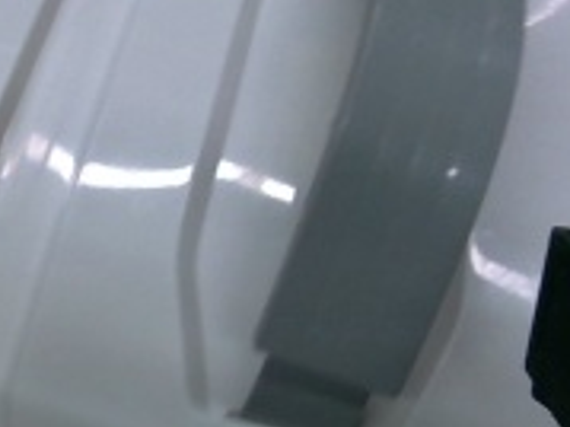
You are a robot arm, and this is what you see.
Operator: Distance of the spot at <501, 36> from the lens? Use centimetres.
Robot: 11.2 cm.
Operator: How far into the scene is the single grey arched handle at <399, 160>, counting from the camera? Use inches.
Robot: 4.1 in.
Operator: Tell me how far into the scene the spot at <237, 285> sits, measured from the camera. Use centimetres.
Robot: 14.1 cm.
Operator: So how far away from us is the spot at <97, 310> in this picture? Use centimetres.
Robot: 13.4 cm.
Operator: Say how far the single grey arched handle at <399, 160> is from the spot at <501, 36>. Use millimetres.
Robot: 25 mm.
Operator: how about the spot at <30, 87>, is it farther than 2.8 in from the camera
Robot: Yes.
